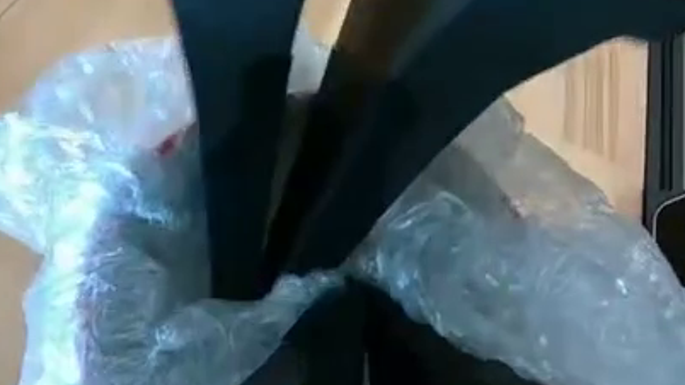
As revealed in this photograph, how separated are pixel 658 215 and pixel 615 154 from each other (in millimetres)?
27

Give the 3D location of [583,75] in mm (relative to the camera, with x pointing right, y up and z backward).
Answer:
(94, 46, -222)

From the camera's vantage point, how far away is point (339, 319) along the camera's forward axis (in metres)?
0.083

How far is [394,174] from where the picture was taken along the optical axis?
0.099 metres

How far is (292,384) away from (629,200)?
18.2 cm

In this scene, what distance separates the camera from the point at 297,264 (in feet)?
0.358

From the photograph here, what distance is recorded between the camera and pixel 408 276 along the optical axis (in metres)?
0.111

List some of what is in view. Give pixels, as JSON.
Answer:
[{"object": "bubble wrap", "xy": [224, 314]}]

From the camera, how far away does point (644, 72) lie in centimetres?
22.8

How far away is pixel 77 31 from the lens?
7.36 inches

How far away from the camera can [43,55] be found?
182 millimetres

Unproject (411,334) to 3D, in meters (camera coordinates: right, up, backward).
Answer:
(0.010, -0.020, -0.078)

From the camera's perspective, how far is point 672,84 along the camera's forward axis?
228mm
